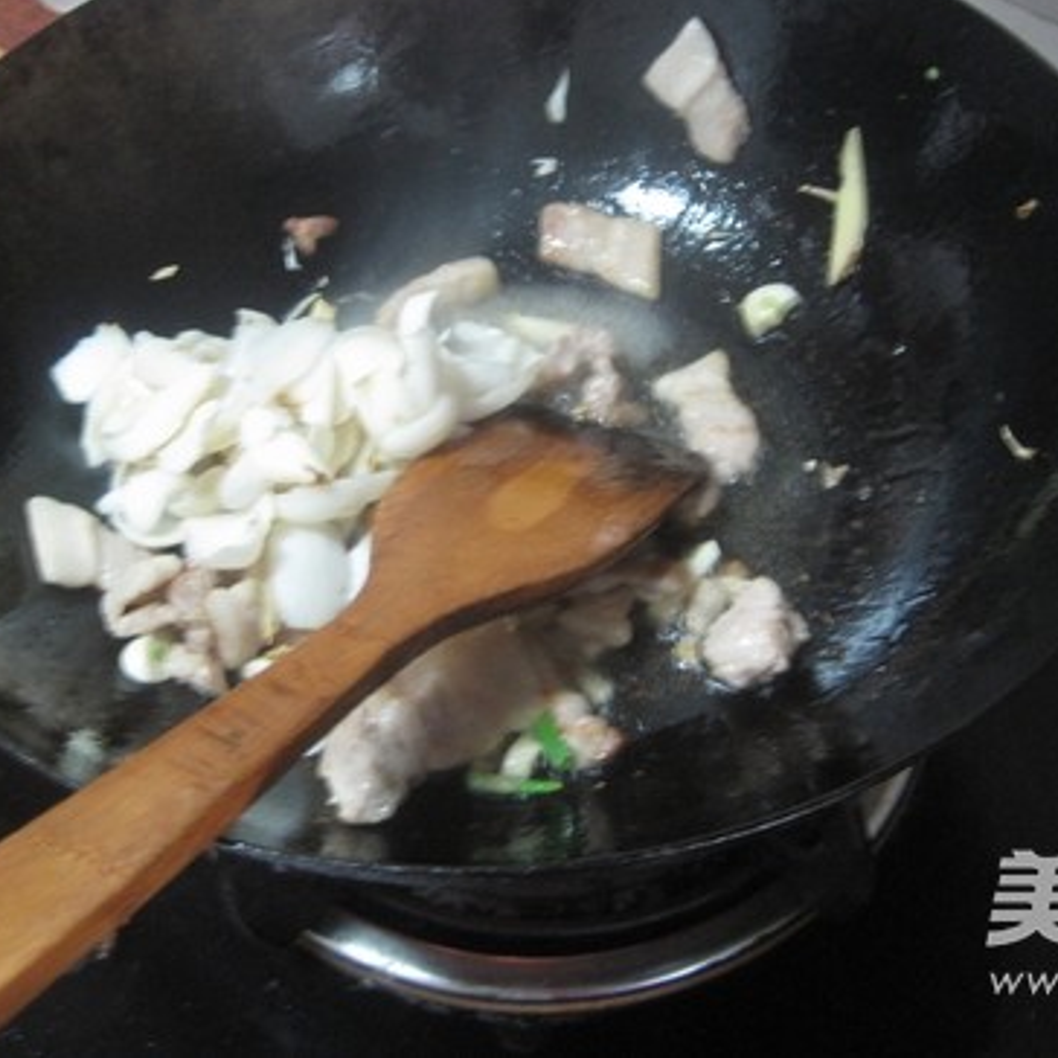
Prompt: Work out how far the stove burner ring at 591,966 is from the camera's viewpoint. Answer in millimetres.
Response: That's 535 mm.

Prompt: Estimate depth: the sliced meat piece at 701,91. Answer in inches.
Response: The sliced meat piece at 701,91 sits about 25.5 in away.

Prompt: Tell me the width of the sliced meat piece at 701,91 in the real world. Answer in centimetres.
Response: Close to 1.8 cm.

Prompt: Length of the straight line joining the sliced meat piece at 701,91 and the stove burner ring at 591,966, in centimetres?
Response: They're about 23.4 cm apart.

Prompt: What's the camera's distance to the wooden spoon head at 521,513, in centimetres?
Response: The wooden spoon head at 521,513 sits about 55.4 cm away.

